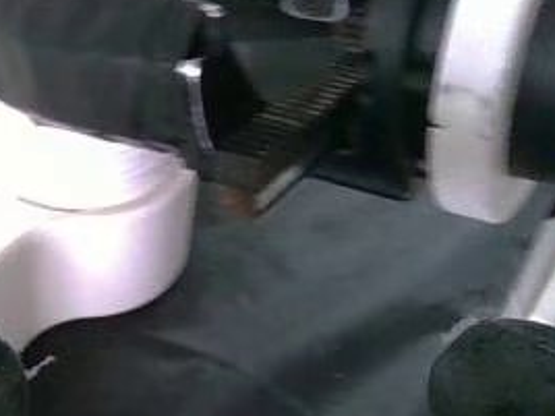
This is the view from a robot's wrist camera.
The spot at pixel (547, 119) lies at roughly 0.12 m from the camera.
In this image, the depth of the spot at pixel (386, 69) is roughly 0.13 m.
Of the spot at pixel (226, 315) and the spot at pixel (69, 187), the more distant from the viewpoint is the spot at pixel (226, 315).
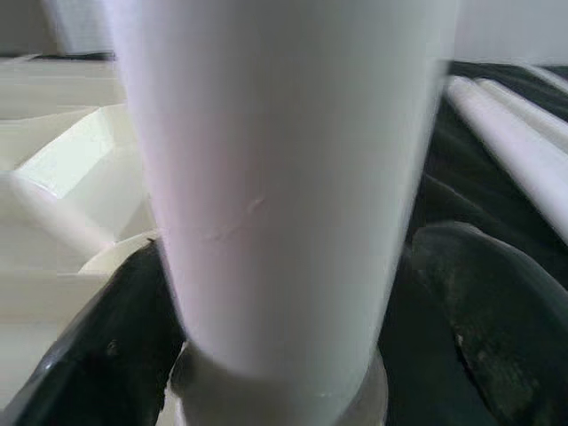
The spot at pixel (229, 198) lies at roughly 0.05 m from the camera.
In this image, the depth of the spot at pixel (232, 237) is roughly 0.05 m.
